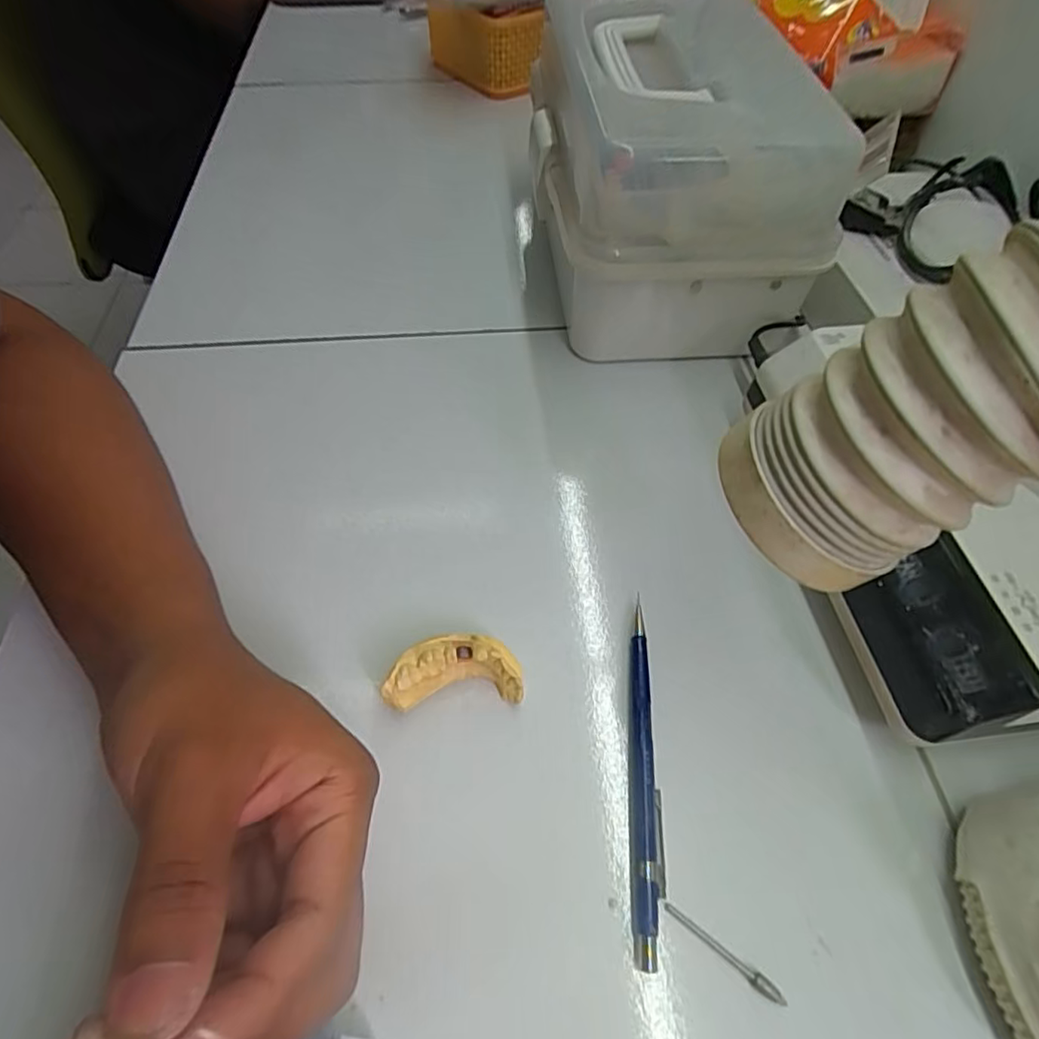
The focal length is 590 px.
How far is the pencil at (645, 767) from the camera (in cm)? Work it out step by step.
Opposite edges: (640, 604), (650, 973)
Physical size across the view ≈ 15.0 cm
Size in pixels = √((650 − 640)² + (973 − 604)²) = 369 px
Distance = focal length × physical size / size in pixels = 590 × 15.0 / 369 = 24.0 cm
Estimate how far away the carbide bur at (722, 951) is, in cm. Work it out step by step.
Opposite edges: (666, 900), (786, 1006)
Physical size across the view ≈ 5.7 cm
Size in pixels = √((786 − 666)² + (1006 − 900)²) = 160 px
Distance = focal length × physical size / size in pixels = 590 × 5.7 / 160 = 21.0 cm
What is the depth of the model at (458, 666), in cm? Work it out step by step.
Opposite edges: (380, 687), (523, 678)
Physical size across the view ≈ 6.2 cm
Size in pixels = √((523 − 380)² + (687 − 678)²) = 143 px
Distance = focal length × physical size / size in pixels = 590 × 6.2 / 143 = 25.6 cm
